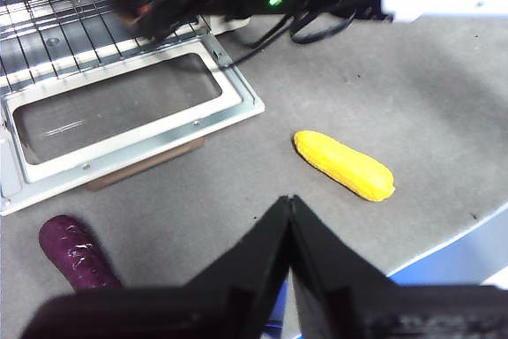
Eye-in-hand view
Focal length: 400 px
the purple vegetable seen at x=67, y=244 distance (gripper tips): 33.9 centimetres
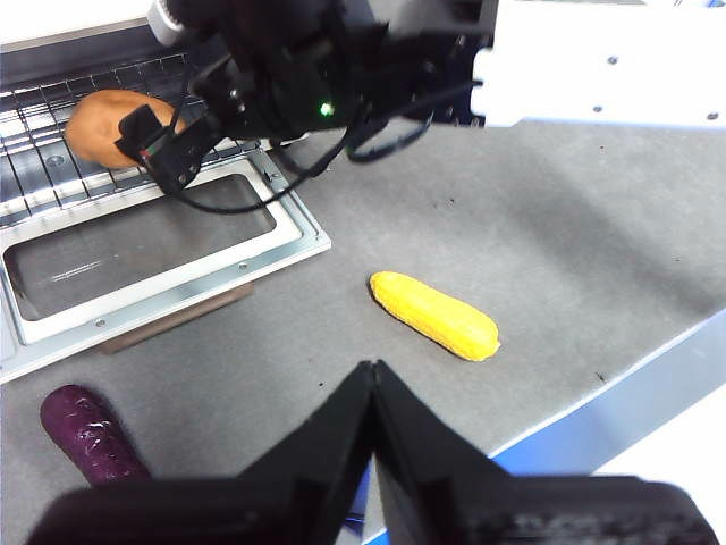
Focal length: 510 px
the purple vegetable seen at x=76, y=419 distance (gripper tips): 34.2 centimetres
